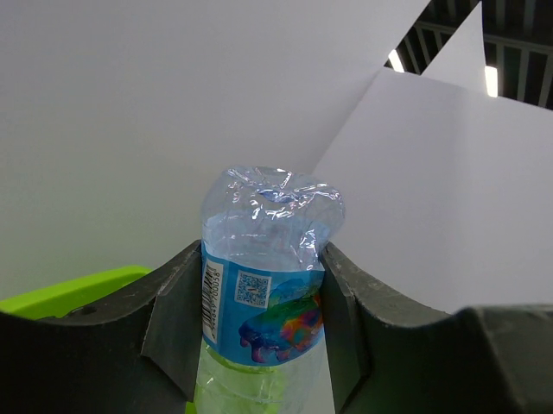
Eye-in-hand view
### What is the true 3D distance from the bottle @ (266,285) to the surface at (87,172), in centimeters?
Straight line: 39.8 cm.

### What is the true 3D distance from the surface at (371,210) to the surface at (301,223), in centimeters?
Straight line: 54.2 cm.

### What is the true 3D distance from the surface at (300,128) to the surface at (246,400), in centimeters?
Straight line: 56.1 cm.

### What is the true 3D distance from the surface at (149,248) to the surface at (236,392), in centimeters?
Straight line: 44.8 cm.

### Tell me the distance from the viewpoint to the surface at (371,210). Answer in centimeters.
Approximately 64.1 cm.

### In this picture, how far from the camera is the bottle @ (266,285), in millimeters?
116 mm from the camera.

